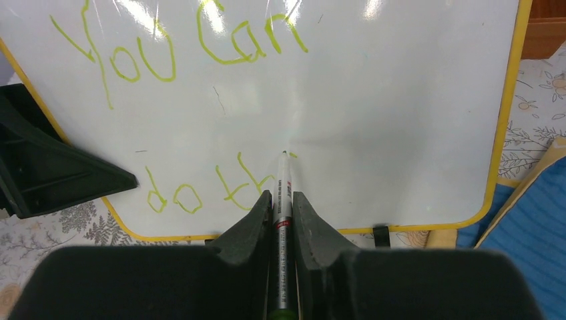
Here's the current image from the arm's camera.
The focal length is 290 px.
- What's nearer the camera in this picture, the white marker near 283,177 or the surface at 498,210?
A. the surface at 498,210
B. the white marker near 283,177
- B
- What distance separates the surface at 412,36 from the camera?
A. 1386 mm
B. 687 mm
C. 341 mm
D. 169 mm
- D
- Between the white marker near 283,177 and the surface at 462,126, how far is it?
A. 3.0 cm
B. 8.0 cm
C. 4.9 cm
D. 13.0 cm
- D
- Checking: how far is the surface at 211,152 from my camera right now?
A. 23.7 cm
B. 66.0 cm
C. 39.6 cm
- A
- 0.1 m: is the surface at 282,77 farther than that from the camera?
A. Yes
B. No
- A
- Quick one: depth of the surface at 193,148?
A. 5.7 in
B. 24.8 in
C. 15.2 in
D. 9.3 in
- D
